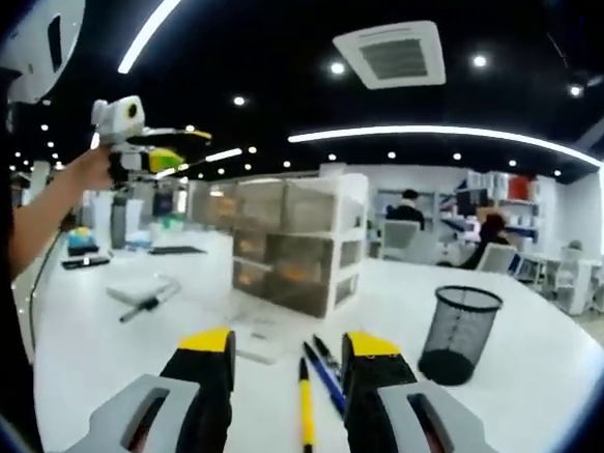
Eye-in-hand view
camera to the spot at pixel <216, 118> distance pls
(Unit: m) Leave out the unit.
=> 3.56
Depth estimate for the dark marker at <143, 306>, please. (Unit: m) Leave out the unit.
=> 0.28
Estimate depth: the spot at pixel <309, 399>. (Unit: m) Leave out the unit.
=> 0.15
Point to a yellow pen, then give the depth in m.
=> <305, 409>, 0.14m
